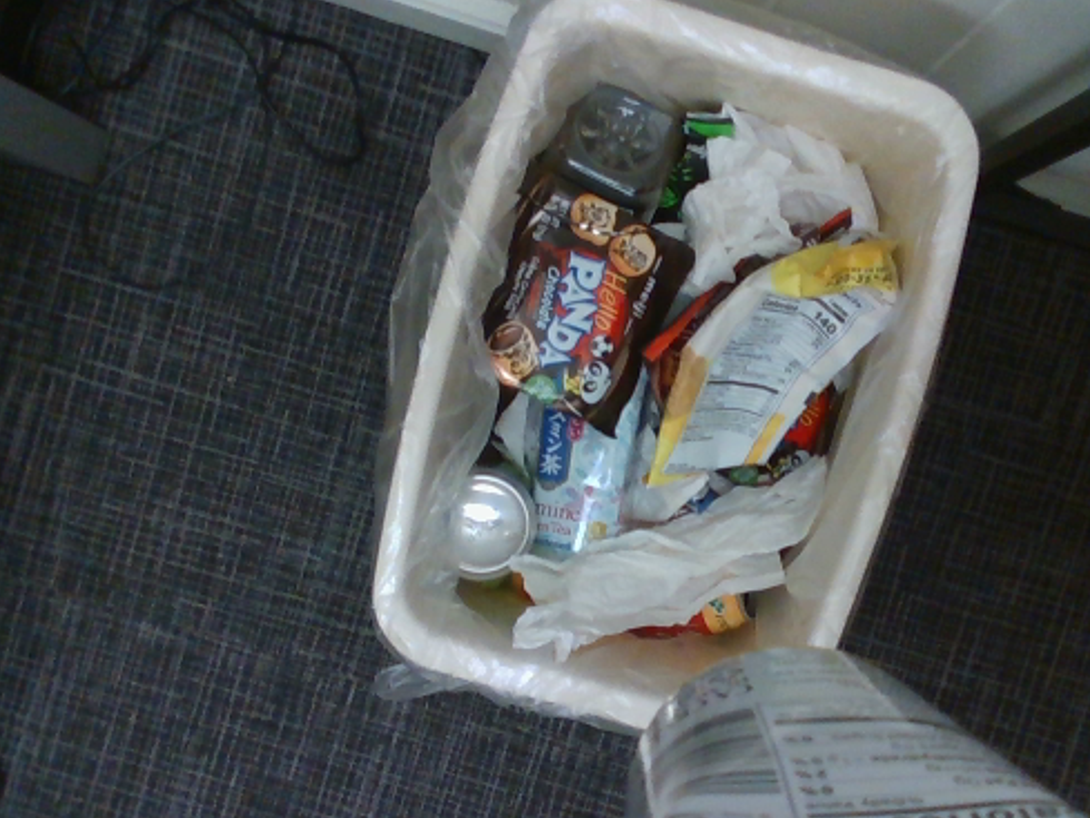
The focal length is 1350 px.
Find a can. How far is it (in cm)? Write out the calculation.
Pixel: (491, 520)
Edges: (492, 469), (492, 580)
Size in the image = 580 - 469 = 111 px
True size ≈ 5.5 cm
Distance from the camera = focal length * true size / size in the image = 1350 * 5.5 / 111 = 66.9 cm
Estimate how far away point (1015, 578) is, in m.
1.01
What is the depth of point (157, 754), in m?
1.02
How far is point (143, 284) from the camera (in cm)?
99.5
